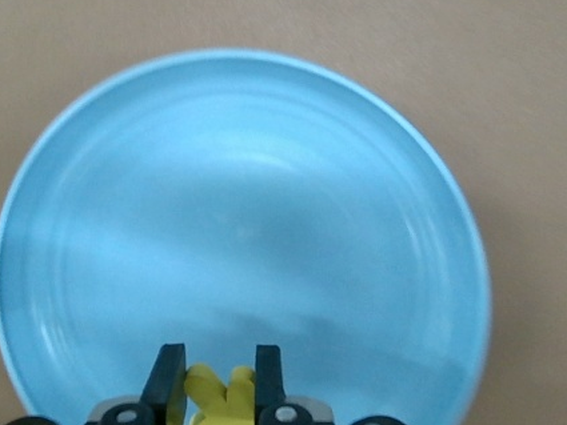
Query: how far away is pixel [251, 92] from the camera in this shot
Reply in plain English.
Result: About 7.9 in from the camera.
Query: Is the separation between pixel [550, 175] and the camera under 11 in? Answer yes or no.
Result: yes
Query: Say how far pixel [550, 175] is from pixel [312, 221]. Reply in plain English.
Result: That's roughly 3.9 in.
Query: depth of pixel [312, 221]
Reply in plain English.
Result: 8.5 in, roughly.
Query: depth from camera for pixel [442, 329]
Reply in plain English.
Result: It's roughly 8.3 in from the lens.
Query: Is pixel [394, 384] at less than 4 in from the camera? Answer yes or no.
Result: no
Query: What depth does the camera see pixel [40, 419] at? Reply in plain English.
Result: The camera is 4.5 in from pixel [40, 419].
